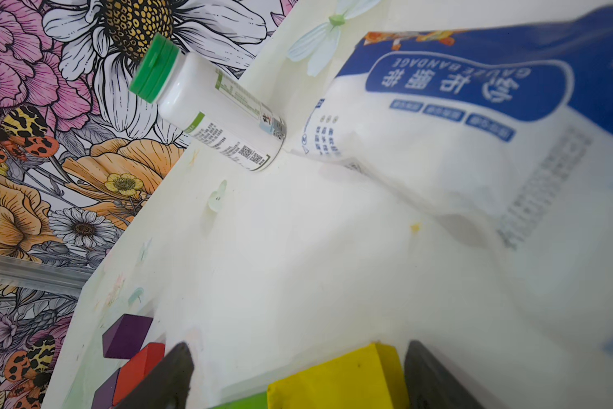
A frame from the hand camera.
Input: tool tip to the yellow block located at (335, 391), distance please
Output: 2.5 cm
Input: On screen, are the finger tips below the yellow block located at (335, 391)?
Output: no
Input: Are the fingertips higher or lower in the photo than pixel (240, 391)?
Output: higher
